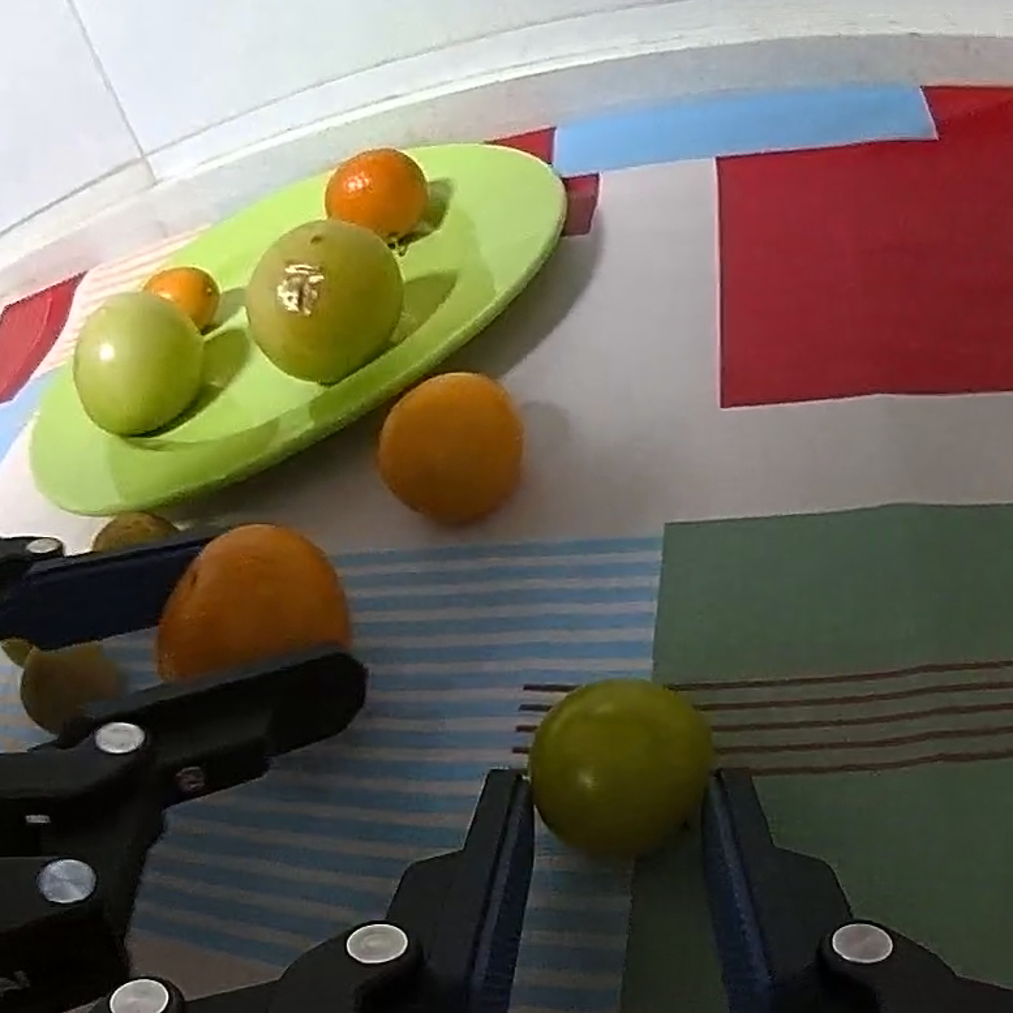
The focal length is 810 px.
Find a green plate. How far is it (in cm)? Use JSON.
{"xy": [506, 204], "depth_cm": 26.8}
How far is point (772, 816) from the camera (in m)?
0.131
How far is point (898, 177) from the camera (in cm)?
25.3
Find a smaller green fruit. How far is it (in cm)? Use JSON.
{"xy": [64, 681], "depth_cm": 16.2}
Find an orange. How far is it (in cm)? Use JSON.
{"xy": [455, 434], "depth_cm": 17.4}
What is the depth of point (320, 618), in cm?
14.0
